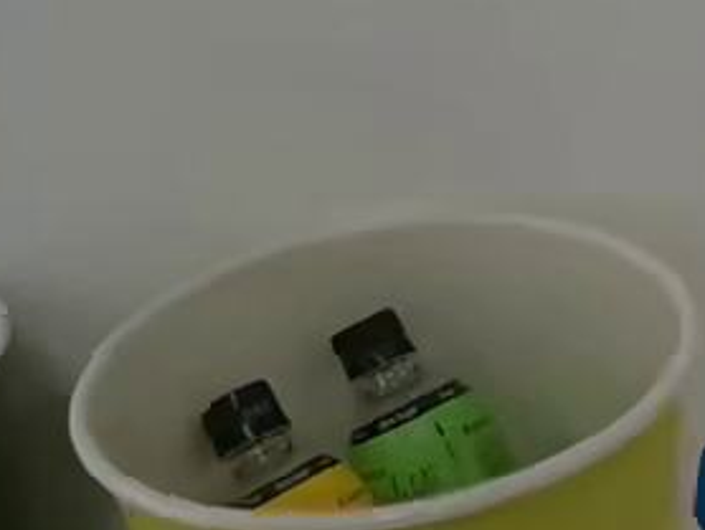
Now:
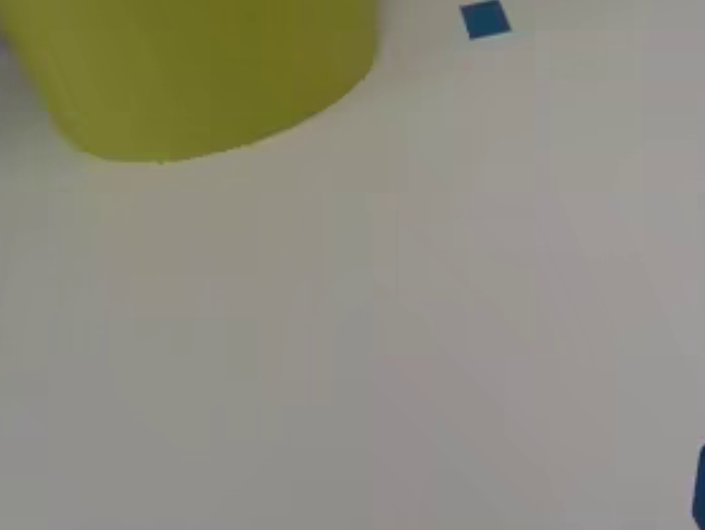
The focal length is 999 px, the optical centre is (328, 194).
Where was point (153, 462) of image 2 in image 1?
out of view
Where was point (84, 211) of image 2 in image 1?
out of view
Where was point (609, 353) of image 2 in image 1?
out of view
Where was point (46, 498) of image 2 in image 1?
out of view
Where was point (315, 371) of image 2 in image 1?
out of view
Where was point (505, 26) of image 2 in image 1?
out of view
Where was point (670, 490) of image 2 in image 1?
out of view
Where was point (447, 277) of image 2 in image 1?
out of view
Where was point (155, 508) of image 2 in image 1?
out of view
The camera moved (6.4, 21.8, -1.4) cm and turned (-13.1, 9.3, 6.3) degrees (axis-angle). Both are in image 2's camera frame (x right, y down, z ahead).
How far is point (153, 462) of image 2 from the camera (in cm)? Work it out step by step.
Match in image 1: out of view, so can't triangulate
Depth ≈ 27.6 cm
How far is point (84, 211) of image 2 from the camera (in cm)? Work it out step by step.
Match in image 1: out of view, so can't triangulate
Depth ≈ 39.8 cm
